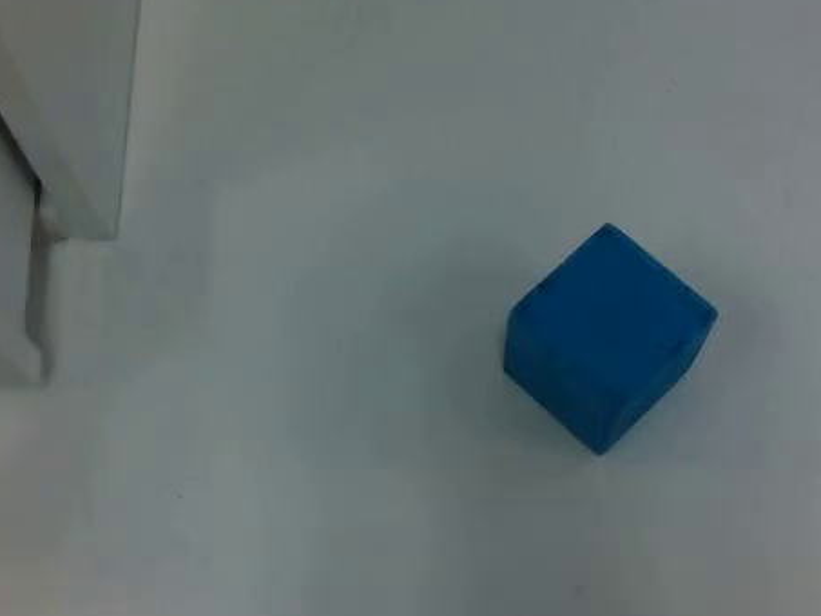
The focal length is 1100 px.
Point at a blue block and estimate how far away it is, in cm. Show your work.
Location: (606, 336)
Opposite edges: (539, 401), (669, 270)
Apparent span = sqrt((669 - 539)^2 + (401 - 270)^2) = 185 px
Physical span: about 6.3 cm
Distance from the camera = focal length * physical span / apparent span = 1100 * 6.3 / 185 = 37.5 cm
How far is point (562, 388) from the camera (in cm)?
36.9
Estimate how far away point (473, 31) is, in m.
0.46
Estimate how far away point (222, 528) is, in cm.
38.8
